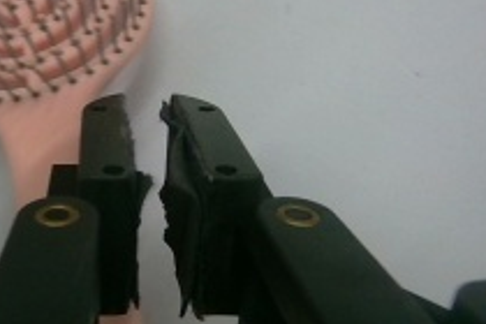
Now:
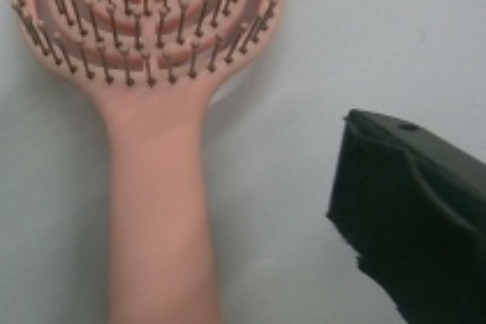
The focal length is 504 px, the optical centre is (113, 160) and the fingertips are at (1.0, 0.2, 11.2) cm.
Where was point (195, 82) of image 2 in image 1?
[76, 87]
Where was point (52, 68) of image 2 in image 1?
out of view
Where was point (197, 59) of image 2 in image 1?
[77, 65]
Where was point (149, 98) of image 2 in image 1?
[35, 110]
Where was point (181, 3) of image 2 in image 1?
[56, 19]
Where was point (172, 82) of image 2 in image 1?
[54, 91]
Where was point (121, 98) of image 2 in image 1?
[11, 115]
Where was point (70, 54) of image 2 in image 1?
out of view
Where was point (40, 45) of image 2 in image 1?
out of view
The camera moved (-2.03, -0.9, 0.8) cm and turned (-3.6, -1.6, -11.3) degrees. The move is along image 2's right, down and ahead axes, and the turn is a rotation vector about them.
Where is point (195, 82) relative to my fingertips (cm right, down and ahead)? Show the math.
In image 1: (76, 87)
Lens distortion: small
With the camera's turn undone = (76, 87) rotated by (3.6, 1.6, 11.3) degrees = (108, 50)
Parallax in x = 108 − 195 = -87 px
Pixels from centre = 108 − 113 = -5 px
Depth = (focal length × move right − pixels from centre × move ahead) ÷ parallax = (504 × (-2.03) − (-5) × 0.8) ÷ (-87) = (-1023.12 − (-4)) ÷ (-87) = -1019.12 ÷ (-87) = 11.7 cm
Right of the camera = (x − centre x) × depth ÷ focal length = (195 − 113) × 11.7 ÷ 504 = 1.9 cm
Down from the camera = (y − centre y) × depth ÷ focal length = (82 − 160) × 11.7 ÷ 504 = -1.8 cm
From the fingertips = (right, down, depth) − fingertips = (1.9, -1.8, 11.7) − (1.0, 0.2, 11.2) = (0.9, -2.0, 0.5) cm
Is that point where the fingertips would close? maybe
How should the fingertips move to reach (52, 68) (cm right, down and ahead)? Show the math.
In image 1: out of view, so can't triangulate
Depth by eye ≈ 12.3 cm
Right of the camera = (x − centre x) × depth ÷ focal length = (52 − 113) × 12.3 ÷ 504 = -1.5 cm
Down from the camera = (y − centre y) × depth ÷ focal length = (68 − 160) × 12.3 ÷ 504 = -2.2 cm
From the fingertips = (right, down, depth) − fingertips = (-1.5, -2.2, 12.3) − (1.0, 0.2, 11.2) = (-2.5, -2.4, 1.1) cm
Is that point where the fingertips would close? no
